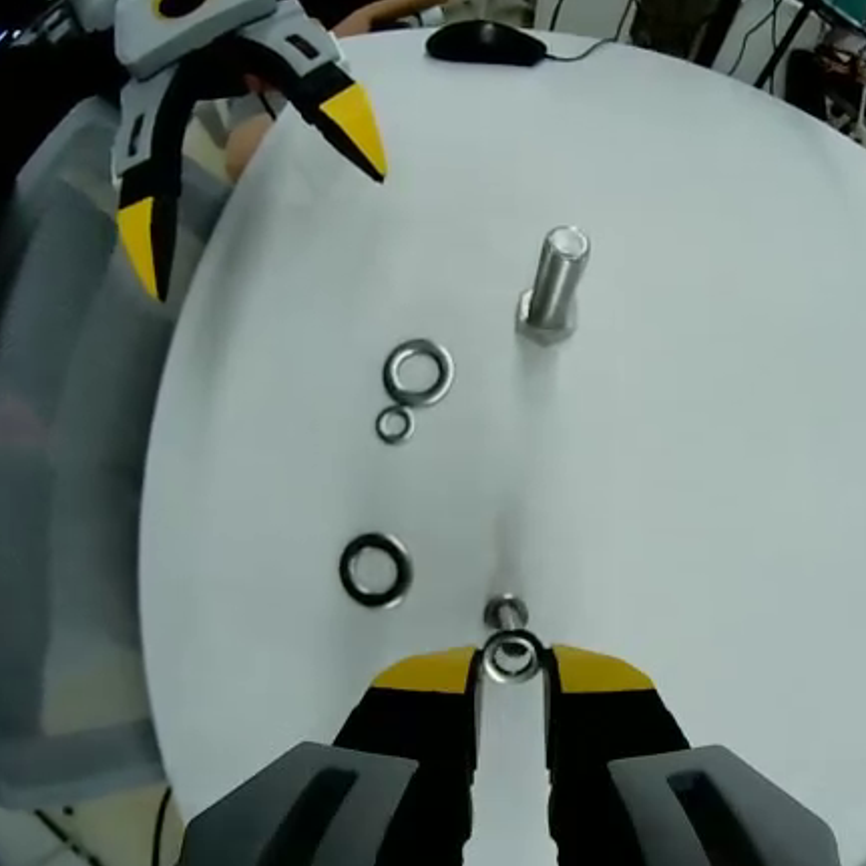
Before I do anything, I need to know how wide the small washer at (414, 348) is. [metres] 0.035 m.
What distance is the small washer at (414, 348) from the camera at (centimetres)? 20.9 cm.
